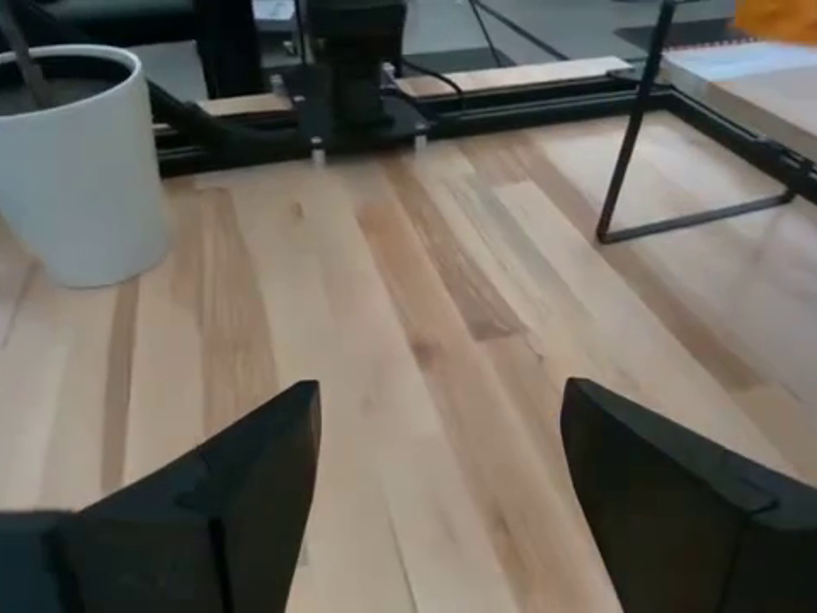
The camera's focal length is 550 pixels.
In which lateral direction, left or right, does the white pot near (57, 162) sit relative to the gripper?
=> left
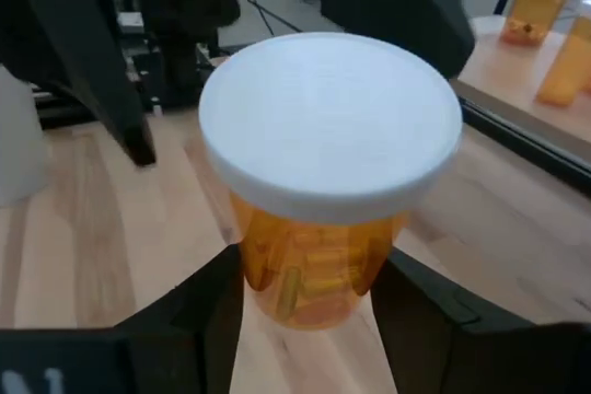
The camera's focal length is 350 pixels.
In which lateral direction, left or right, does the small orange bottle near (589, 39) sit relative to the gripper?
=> right
